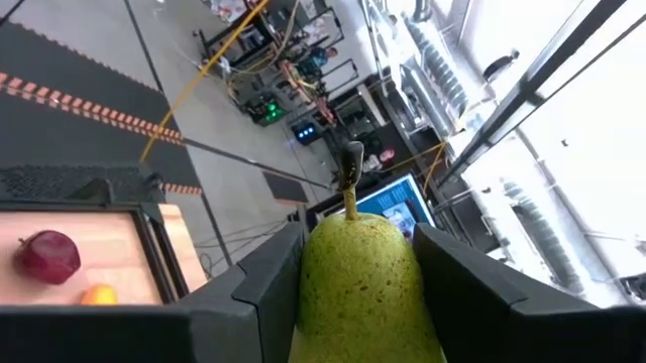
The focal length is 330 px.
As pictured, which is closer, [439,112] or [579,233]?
[579,233]

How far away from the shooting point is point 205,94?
12.733 feet

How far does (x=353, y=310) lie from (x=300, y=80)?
547.5cm

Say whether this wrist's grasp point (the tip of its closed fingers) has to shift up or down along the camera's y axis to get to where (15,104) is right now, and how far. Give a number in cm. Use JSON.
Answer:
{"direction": "up", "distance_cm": 41.4}

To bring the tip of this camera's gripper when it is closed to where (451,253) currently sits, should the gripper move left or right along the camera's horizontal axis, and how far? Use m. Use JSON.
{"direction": "right", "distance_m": 0.021}

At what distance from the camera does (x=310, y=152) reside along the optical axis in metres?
6.920

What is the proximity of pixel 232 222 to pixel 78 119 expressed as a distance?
148.0cm

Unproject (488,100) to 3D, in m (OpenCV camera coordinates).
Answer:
(2.170, -1.129, 4.345)

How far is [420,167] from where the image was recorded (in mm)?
5561

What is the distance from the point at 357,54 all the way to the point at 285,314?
6089 millimetres

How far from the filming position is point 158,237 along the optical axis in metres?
0.830

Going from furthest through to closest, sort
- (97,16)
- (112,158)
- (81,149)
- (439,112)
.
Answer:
(439,112) > (97,16) > (112,158) > (81,149)

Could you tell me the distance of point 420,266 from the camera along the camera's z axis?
0.097m

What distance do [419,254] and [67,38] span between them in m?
2.861

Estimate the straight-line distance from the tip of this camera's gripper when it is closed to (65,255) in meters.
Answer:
0.622

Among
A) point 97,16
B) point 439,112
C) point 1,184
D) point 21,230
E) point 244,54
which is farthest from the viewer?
point 439,112

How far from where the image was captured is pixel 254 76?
16.562ft

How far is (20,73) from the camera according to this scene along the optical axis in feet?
5.560

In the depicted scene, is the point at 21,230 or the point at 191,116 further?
the point at 191,116

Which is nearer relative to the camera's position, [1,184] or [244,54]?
[1,184]

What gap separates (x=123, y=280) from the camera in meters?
0.692

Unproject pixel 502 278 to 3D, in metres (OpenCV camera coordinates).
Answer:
(0.037, 0.020, 0.068)

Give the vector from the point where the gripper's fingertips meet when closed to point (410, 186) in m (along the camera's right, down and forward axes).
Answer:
(0.362, -0.013, 1.331)

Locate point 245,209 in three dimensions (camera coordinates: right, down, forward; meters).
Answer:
(-0.839, 0.258, 3.439)

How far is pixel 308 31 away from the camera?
4.839 metres

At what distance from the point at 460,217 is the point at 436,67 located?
2369 millimetres

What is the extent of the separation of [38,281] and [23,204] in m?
0.140
